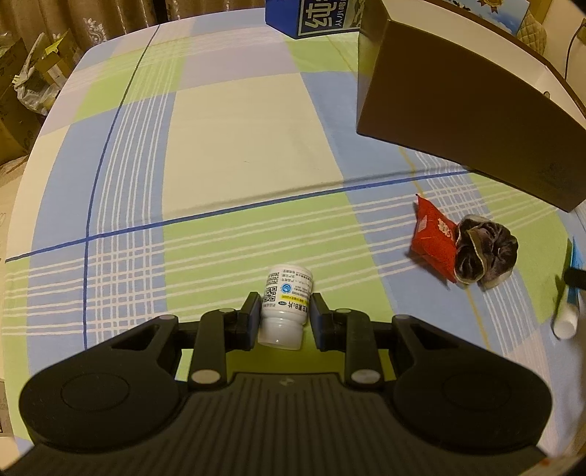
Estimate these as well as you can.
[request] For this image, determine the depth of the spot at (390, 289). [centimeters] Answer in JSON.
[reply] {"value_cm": 17.7}
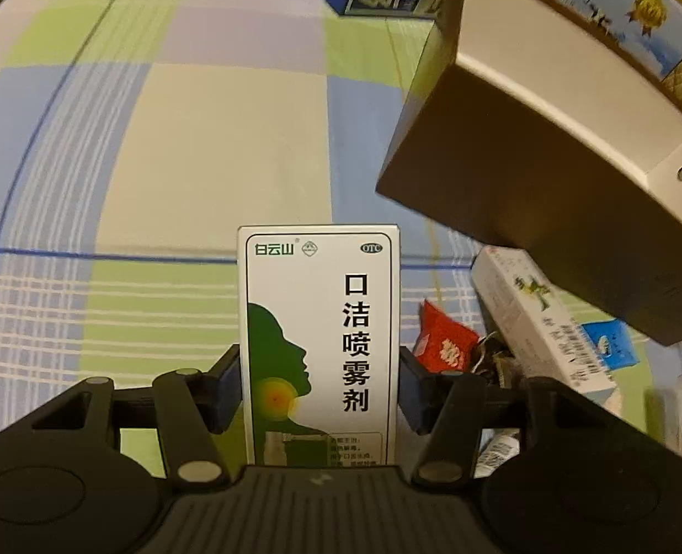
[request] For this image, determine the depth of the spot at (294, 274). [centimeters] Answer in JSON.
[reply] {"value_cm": 12.3}
